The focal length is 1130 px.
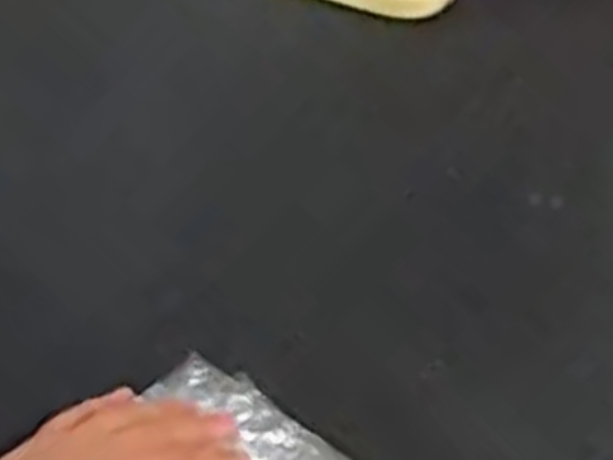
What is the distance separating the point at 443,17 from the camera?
920 mm

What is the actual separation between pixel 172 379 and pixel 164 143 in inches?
11.55

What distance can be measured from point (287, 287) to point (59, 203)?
19.4cm

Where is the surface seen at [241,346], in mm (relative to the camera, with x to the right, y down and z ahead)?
(-51, 90, 871)

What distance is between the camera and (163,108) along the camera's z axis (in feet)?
2.872

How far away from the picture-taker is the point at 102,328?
0.893 meters

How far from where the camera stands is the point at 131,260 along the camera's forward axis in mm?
885

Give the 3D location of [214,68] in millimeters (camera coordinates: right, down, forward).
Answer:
(-73, -127, 881)

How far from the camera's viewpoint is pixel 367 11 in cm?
89.8

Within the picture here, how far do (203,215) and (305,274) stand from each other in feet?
0.302

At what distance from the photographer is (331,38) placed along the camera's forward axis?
893 mm

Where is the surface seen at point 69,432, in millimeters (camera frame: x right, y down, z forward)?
(-118, 101, 553)

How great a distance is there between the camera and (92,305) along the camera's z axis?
0.891m

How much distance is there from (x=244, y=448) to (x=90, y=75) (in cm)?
39.3

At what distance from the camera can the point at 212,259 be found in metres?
0.879

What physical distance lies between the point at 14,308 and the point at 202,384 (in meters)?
0.322

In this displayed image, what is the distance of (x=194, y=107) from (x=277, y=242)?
12.4cm

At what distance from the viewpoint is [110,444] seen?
21.57 inches
